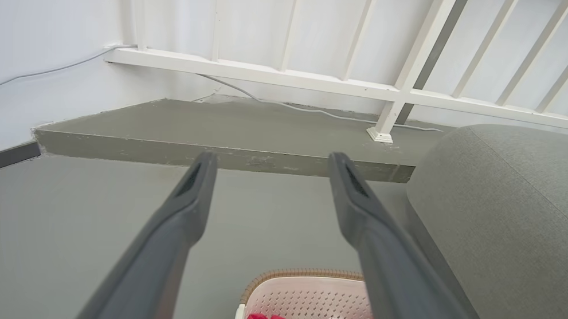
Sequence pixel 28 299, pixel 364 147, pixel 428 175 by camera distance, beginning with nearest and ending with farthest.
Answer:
pixel 28 299
pixel 428 175
pixel 364 147

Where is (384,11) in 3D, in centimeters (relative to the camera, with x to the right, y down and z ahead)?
(34.2, -50.8, 95.4)

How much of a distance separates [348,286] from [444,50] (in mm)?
949

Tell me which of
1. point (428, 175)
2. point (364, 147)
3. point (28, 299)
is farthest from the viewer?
point (364, 147)

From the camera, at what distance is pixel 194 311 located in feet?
1.622

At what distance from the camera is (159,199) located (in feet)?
2.180

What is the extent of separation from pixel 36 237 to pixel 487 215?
0.845m

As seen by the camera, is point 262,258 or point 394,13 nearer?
point 262,258

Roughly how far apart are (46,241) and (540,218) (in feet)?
2.829

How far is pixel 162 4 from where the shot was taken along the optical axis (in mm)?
721

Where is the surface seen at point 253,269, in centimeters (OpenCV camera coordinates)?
(-6.4, 22.6, 58.3)

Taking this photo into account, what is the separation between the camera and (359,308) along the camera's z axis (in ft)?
1.657

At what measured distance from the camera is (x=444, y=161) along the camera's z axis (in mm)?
621

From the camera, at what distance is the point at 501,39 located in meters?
0.936

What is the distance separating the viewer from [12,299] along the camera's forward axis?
0.427 meters

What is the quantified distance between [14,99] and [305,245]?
29.12 inches

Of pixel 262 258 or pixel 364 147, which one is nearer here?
pixel 262 258

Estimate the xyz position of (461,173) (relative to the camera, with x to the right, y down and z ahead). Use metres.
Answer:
(0.347, 0.028, 0.575)

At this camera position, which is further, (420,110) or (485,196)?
(420,110)

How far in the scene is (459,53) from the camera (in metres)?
1.043

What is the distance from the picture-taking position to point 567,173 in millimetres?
479

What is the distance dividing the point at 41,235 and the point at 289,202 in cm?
55.2

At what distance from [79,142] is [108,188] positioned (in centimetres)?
15.8
